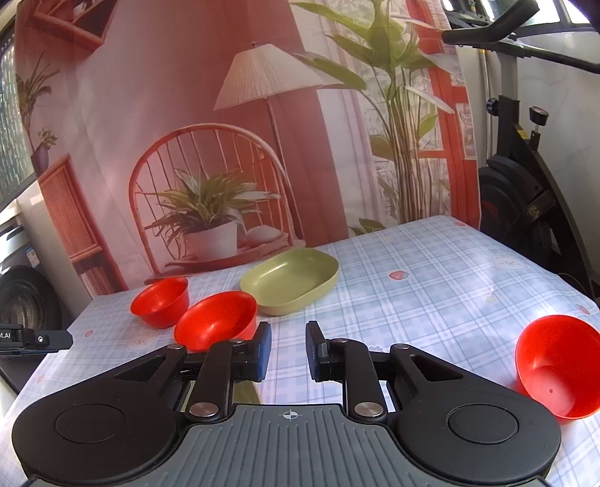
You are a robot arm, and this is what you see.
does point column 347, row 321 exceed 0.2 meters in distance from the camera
yes
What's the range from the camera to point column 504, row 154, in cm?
56.8 centimeters
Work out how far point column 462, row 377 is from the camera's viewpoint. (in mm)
63 millimeters
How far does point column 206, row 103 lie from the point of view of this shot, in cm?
54.1 centimeters
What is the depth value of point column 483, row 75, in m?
0.718 meters
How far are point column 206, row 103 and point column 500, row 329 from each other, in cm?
67.6 centimeters
